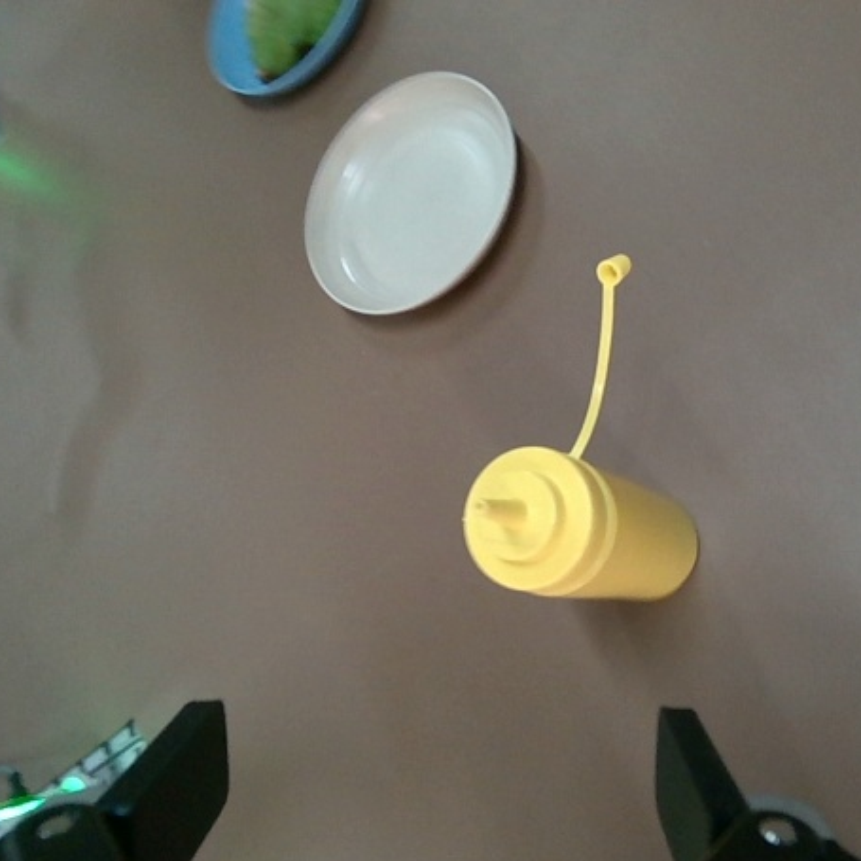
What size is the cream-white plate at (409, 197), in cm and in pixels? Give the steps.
True size ≈ 19.8 cm
Edge pixels: (339, 302), (483, 85)
Size in the image = √((483 − 339)² + (302 − 85)²) = 260 px
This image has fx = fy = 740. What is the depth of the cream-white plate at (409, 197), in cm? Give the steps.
Distance = focal length × true size / size in the image = 740 × 19.8 / 260 = 56.4 cm
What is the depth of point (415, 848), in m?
0.489
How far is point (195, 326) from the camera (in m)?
0.703
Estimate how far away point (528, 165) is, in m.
0.542
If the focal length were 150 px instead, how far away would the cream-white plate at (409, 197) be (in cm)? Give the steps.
Distance = focal length × true size / size in the image = 150 × 19.8 / 260 = 11.4 cm
